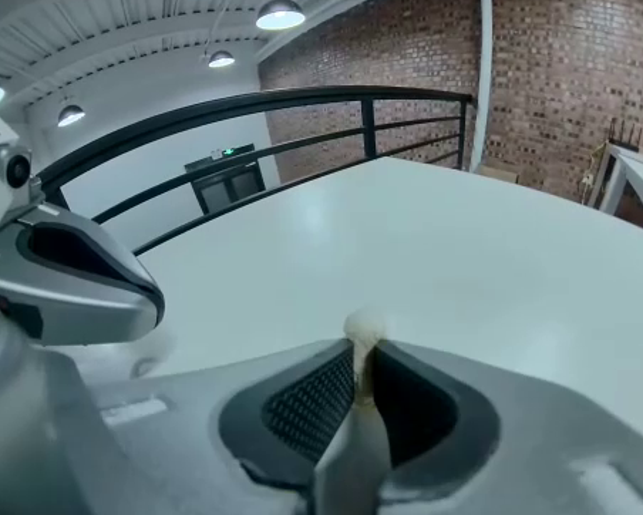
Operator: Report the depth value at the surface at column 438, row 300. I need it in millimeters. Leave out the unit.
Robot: 134
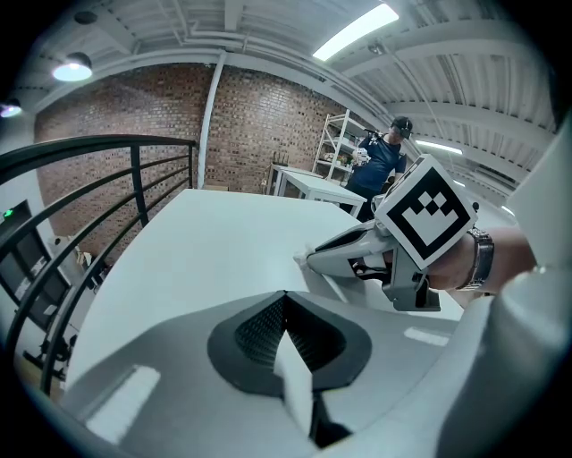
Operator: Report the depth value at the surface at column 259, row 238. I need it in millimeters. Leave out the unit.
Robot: 252
